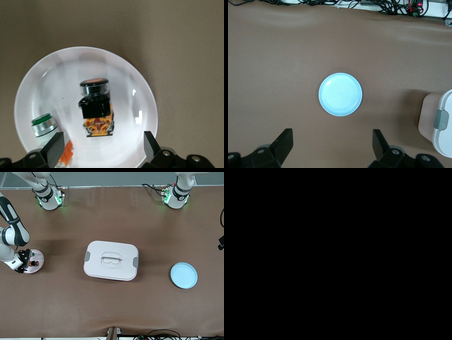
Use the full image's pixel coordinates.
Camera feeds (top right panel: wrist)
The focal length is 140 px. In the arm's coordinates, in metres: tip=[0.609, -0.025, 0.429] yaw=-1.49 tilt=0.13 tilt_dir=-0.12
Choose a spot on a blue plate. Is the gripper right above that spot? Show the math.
Blue plate: pixel (340, 94)
Spot straight below the gripper: (336, 103)
Gap right in the picture ~ 0.020 m
Gap up in the picture ~ 0.038 m
Picture right, in the arm's axes = (cos(yaw), sin(yaw)) = (cos(-1.49), sin(-1.49)) = (0.081, -0.997)
Picture up, in the arm's axes = (-sin(yaw), cos(yaw)) = (0.997, 0.081)
Move = gap right * picture right + gap up * picture up = 0.020 * (0.081, -0.997) + 0.038 * (0.997, 0.081) = (0.040, -0.017) m
Goal = tip + move = (0.609, -0.025) + (0.040, -0.017) = (0.649, -0.042) m
Length of the move = sqrt(0.040**2 + (-0.017)**2) = 0.043 m
Lined up (within 0.02 m)? 0.043 >= 0.02, so no
